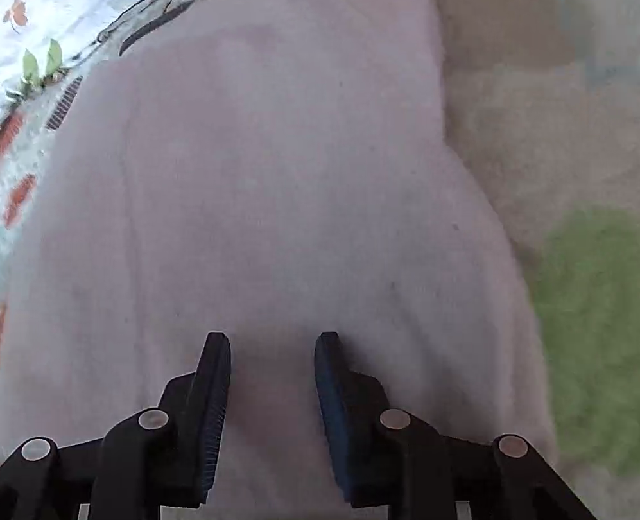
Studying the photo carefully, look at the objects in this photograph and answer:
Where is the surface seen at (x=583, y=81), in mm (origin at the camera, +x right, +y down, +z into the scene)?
(128, -80, 142)

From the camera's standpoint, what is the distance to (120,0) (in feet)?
1.134

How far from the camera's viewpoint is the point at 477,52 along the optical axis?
6.68 inches

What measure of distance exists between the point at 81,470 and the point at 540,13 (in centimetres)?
26.8

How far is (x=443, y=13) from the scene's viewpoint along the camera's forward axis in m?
0.187

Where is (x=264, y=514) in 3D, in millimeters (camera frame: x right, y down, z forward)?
(-16, 89, 116)

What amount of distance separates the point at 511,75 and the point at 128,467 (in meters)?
0.204

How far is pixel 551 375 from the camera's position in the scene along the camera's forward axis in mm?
107

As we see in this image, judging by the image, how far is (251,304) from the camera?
0.429 ft

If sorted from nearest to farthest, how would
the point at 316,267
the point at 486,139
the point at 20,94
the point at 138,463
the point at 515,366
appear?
1. the point at 138,463
2. the point at 515,366
3. the point at 316,267
4. the point at 486,139
5. the point at 20,94

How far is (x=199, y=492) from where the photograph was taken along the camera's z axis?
6.3 centimetres

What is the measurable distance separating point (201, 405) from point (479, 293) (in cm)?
7.9

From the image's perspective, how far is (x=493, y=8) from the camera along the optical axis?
176 millimetres

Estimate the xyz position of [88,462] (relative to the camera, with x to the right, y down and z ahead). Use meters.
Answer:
(-0.045, 0.042, 0.062)

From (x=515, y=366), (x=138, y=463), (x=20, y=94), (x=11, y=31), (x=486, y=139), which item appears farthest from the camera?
(x=20, y=94)

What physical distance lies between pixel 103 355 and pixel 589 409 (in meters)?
0.183

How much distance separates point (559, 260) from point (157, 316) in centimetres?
14.8

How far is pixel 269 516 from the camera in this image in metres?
0.116

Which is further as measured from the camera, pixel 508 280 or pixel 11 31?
pixel 11 31

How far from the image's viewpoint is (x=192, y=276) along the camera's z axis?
0.141m

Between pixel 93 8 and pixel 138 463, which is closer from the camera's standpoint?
pixel 138 463

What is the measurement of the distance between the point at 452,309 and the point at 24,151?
48.3cm

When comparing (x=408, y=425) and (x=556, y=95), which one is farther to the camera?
(x=556, y=95)
